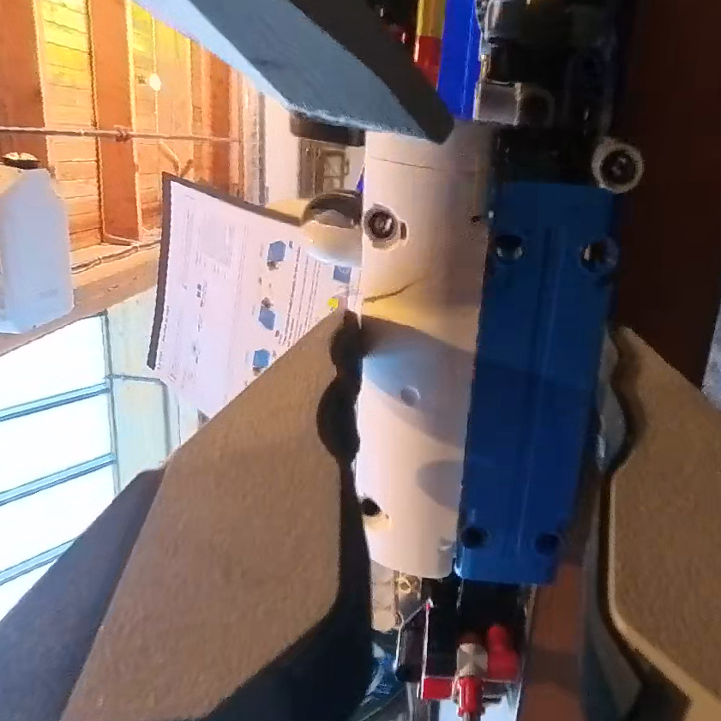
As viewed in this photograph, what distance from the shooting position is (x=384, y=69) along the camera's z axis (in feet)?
0.34

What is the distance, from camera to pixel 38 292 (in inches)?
143.78

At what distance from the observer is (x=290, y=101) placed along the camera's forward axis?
11.2 centimetres

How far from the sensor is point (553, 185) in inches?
4.68

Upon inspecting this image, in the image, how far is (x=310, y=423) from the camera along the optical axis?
10.3cm

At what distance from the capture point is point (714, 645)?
2.48 inches

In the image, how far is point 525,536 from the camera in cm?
14.1
